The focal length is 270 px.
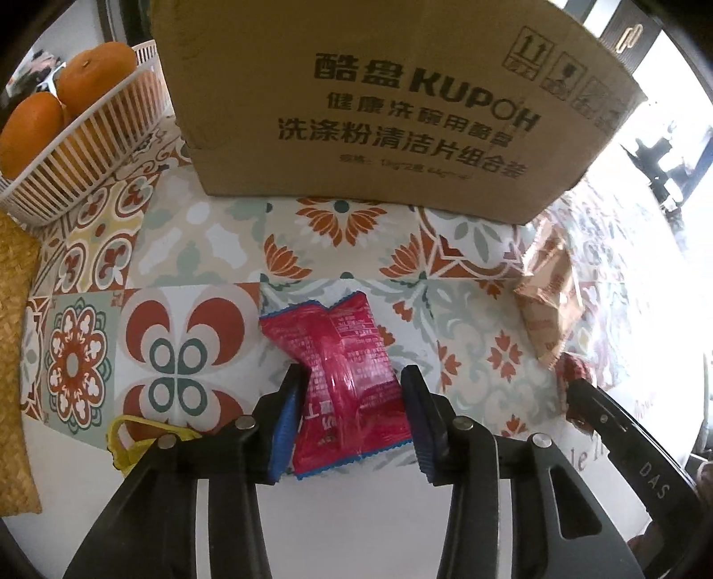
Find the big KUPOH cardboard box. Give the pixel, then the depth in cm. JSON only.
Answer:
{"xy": [392, 107], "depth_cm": 9.5}

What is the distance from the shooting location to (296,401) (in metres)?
0.093

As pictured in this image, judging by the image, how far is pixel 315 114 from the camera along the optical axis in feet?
0.323

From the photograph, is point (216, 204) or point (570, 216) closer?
point (216, 204)

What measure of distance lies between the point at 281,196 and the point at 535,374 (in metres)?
0.198

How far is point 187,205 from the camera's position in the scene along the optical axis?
0.149m

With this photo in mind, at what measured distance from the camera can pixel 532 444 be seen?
0.062 m

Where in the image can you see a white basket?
[85, 152]

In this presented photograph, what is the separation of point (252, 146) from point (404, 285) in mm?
110

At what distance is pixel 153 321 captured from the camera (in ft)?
0.404

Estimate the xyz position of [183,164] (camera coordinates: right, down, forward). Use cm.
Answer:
(-12.9, -10.6, 16.0)

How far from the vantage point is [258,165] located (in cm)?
12.6

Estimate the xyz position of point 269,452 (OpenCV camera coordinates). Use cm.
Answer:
(-2.4, 4.3, 6.7)

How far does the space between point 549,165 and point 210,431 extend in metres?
0.231

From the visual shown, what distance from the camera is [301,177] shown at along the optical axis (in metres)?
0.139

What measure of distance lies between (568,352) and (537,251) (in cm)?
8.5

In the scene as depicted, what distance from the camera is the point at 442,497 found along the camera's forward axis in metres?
0.114

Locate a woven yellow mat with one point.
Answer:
[14,356]

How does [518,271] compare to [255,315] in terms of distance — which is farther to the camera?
[518,271]

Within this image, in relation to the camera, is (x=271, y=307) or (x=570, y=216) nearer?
(x=271, y=307)
